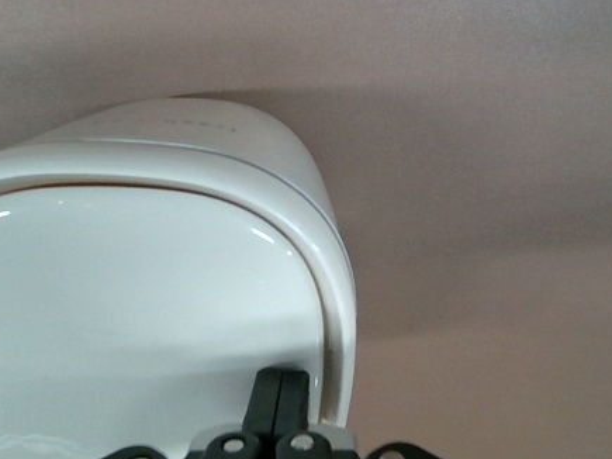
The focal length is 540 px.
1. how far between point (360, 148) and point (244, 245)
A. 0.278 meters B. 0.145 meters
B
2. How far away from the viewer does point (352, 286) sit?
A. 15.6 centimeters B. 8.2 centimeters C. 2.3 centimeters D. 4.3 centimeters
A
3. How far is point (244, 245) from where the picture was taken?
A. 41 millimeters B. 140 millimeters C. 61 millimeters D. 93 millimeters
B
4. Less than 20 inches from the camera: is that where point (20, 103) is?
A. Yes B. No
A
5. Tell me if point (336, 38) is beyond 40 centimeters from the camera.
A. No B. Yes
A
